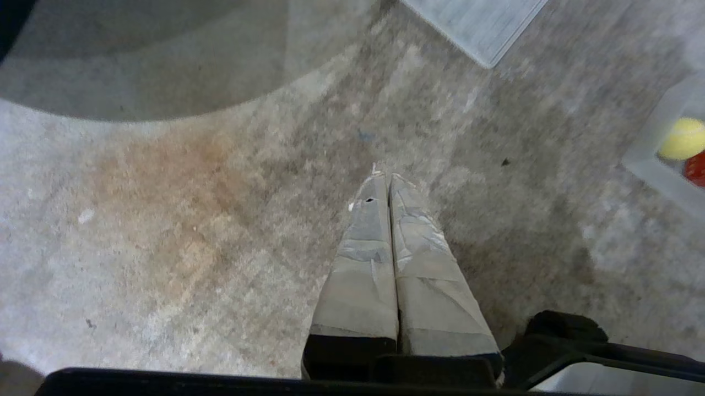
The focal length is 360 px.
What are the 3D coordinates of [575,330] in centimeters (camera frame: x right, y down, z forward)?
(30.3, 17.2, 47.9)

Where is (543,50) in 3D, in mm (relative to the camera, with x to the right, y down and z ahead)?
(320, -258, 591)

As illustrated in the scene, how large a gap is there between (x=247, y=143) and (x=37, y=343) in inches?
17.85

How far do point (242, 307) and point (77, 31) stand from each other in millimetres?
517

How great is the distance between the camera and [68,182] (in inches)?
22.17

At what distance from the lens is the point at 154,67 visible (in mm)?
572

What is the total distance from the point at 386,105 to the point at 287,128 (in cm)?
16.5

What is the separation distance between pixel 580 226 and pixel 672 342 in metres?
0.247

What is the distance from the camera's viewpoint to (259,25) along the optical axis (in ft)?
1.896

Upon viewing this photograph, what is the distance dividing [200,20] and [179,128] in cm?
18.2

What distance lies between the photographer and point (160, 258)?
56.5 centimetres

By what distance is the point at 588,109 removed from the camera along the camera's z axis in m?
0.591

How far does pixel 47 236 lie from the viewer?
56.0 cm

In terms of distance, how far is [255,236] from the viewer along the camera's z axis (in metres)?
0.569

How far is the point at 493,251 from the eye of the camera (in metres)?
0.581

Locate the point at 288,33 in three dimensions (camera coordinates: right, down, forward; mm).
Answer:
(-104, -280, 579)

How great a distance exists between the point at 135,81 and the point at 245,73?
0.579ft

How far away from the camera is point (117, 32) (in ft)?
1.875
